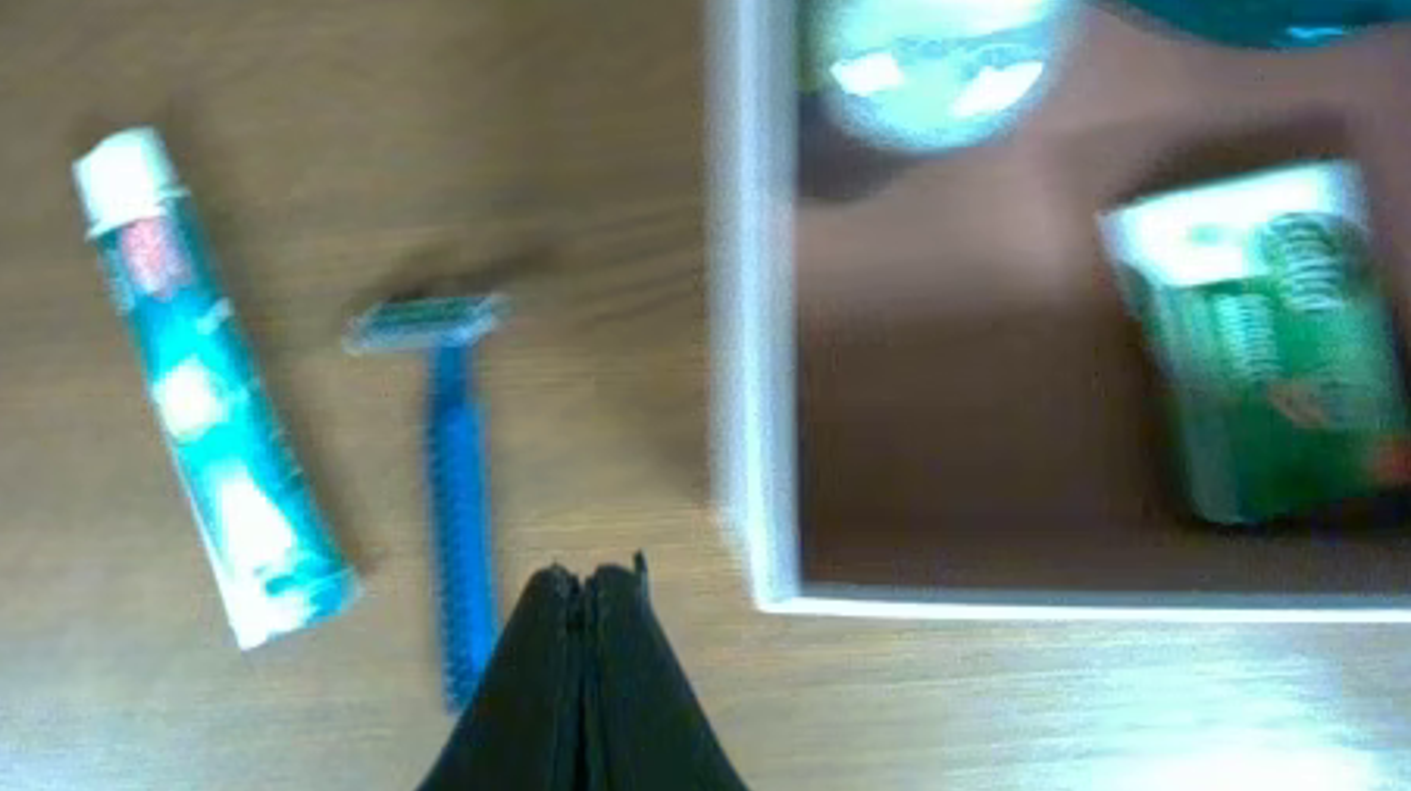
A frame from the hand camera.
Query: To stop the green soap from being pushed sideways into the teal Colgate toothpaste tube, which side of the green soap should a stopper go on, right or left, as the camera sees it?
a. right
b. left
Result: b
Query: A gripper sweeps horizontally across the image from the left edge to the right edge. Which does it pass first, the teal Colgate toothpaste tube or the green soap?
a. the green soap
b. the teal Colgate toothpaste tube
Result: b
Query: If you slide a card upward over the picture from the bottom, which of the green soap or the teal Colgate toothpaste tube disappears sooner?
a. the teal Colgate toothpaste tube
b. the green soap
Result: a
